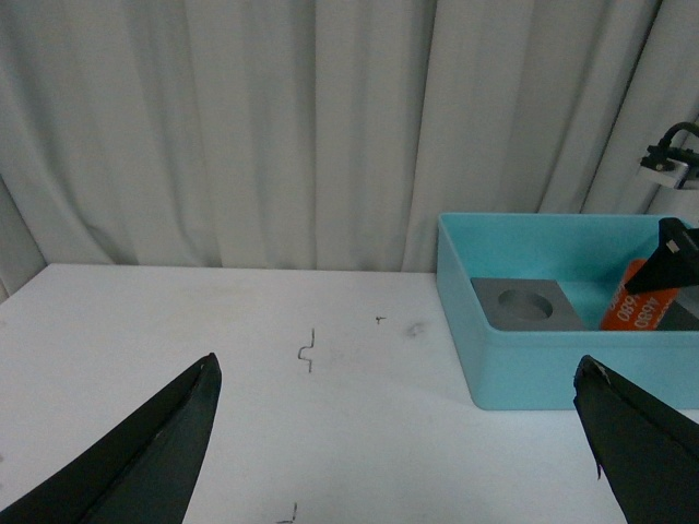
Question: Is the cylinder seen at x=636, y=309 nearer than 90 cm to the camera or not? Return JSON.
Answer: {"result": true}

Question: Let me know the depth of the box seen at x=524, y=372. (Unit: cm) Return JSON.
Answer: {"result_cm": 38.1}

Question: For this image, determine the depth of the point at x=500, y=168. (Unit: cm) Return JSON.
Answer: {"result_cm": 52.4}

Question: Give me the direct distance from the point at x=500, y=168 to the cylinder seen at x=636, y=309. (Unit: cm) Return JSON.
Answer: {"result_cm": 21.3}

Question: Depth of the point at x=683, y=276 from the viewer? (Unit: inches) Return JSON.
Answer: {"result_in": 14.4}

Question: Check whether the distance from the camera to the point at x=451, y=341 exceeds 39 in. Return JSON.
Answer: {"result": false}

